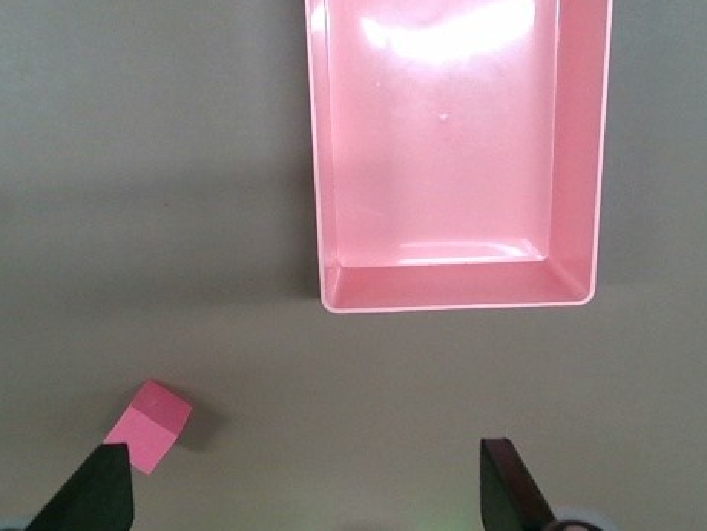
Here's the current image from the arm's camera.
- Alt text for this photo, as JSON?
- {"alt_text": "A pink block and a pink tray on a grey surface, with dark gripper fingers at the bottom edge"}
- How far from the spot at (333, 191) is the pink plastic tray at (588, 108)? No need to be exact.
- 25 cm or so.
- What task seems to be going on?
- The gripper seems to be picking up a block, perhaps to put it in the tray.
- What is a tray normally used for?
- A tray is normally used for holding or carrying things.
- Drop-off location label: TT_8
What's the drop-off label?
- TT_8
